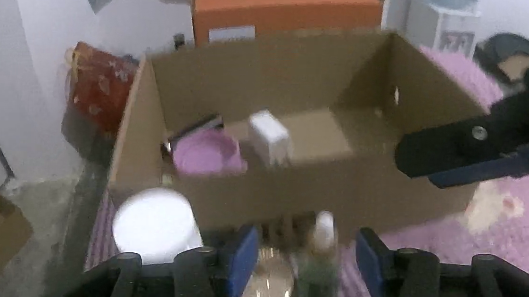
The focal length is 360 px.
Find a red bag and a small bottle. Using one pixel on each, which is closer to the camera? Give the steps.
Red bag: pixel (100, 76), depth ≈ 88.5 cm
Small bottle: pixel (320, 257), depth ≈ 21.3 cm
Compare the depths: 21.3 < 88.5
Answer: small bottle
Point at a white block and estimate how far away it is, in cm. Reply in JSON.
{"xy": [268, 136], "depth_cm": 34.8}
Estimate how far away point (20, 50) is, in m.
0.701
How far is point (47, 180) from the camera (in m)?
0.955
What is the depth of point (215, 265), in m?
0.100
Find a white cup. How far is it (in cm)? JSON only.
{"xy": [155, 225], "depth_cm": 18.7}
